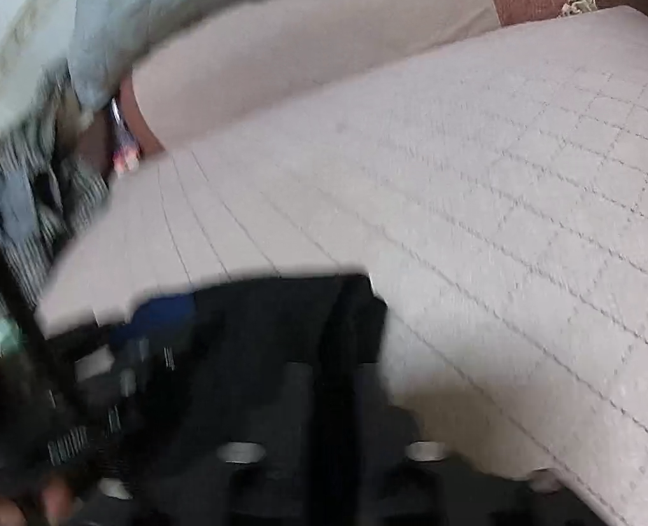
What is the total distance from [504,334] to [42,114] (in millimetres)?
878

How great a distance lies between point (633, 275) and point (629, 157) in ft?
0.319

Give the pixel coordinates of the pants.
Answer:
[296,366]

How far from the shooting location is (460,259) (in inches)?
8.59

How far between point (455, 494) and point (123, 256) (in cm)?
49.4

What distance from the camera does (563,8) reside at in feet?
1.192

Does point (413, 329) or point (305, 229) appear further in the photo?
point (305, 229)

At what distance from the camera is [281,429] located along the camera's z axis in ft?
0.285

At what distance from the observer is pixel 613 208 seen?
0.182m

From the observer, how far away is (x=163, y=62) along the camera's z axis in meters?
0.592

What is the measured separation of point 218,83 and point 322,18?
20.8 centimetres

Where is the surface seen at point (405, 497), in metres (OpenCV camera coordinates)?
(0.017, 0.047, 0.068)

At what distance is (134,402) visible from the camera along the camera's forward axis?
0.441 feet

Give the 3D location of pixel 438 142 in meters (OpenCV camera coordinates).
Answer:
(0.092, -0.097, 0.295)

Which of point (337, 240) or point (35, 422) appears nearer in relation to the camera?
point (35, 422)

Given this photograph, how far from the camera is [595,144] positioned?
0.708 ft

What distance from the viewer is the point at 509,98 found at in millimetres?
290

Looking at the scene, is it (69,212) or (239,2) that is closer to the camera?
(239,2)
